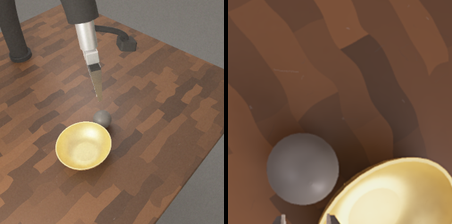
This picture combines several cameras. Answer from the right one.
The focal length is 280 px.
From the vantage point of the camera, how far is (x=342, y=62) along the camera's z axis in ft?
0.799

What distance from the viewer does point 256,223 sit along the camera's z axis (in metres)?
0.243

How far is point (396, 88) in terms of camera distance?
0.871 ft

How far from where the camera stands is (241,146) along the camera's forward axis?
227mm

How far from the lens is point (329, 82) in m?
0.243

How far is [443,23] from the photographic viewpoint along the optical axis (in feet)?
0.893

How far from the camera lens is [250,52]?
0.711 feet
